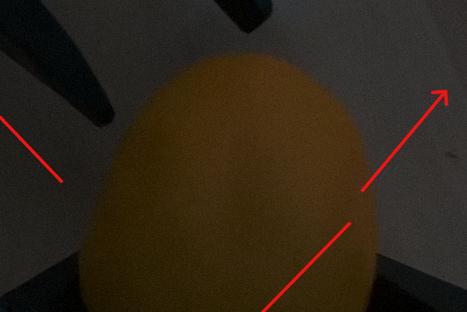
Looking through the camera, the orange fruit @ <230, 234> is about 3 in away.
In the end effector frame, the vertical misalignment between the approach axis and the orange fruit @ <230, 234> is 1 in up.
